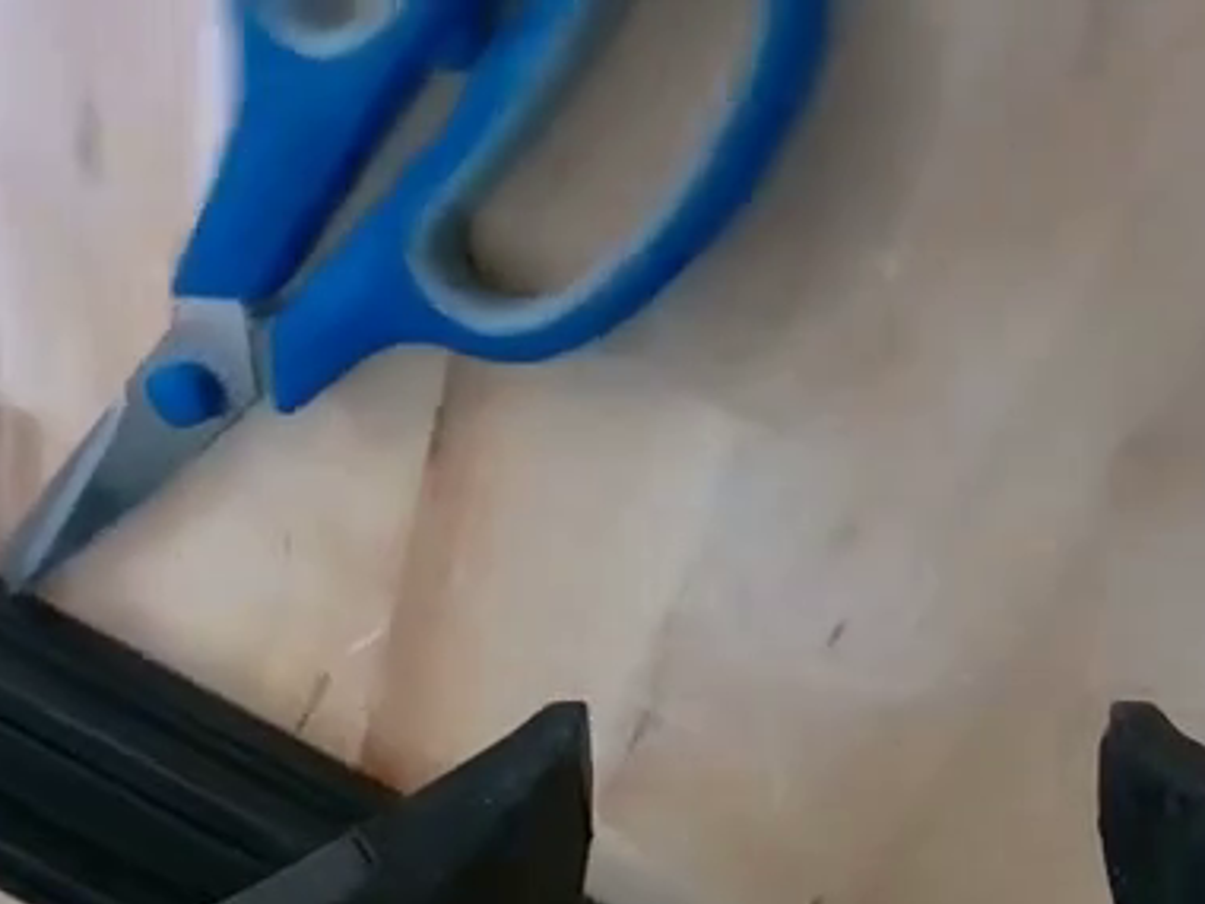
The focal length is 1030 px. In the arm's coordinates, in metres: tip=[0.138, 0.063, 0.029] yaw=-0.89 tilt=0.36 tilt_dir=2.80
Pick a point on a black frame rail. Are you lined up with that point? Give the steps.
Black frame rail: pixel (20, 731)
Where the gripper would land: (927, 564)
Offset right in the image ≈ -0.179 m
Offset up in the image ≈ -0.060 m
Image right, in the arm's axes = (cos(yaw), sin(yaw)) = (cos(-0.89), sin(-0.89)) = (0.629, -0.777)
Image up, in the arm's axes = (-sin(yaw), cos(yaw)) = (0.777, 0.629)
Move = offset right × image right + offset up × image up = -0.179 × (0.629, -0.777) + (-0.060) × (0.777, 0.629) = (-0.159, 0.101) m
Target = tip + move = (0.138, 0.063) + (-0.159, 0.101) = (-0.021, 0.164) m
Distance to move = √((-0.159)² + 0.101²) = 0.188 m
Lined up (within 0.02 m)? 0.188 ≥ 0.02, so no
